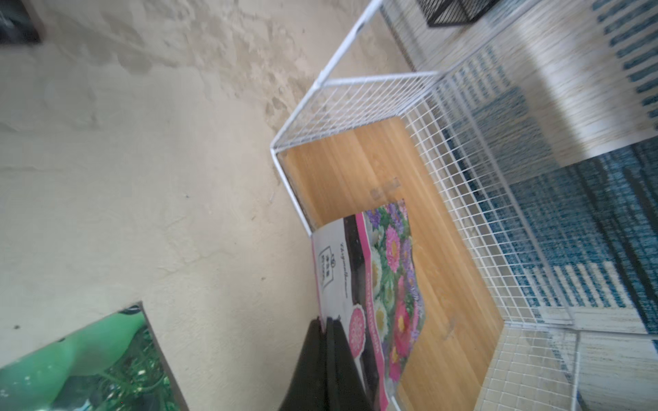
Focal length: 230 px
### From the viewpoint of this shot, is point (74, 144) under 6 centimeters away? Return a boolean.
False

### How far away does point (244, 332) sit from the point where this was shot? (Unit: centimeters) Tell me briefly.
Measured from the camera, point (244, 332) is 15 centimeters away.

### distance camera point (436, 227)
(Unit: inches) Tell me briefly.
From the lens, point (436, 227) is about 11 inches away.

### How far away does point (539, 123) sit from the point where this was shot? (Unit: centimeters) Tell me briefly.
Point (539, 123) lies at roughly 34 centimeters from the camera.

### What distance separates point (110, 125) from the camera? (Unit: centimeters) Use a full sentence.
Relative to the camera, point (110, 125) sits at a depth of 15 centimeters.

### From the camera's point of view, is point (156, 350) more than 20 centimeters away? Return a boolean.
False

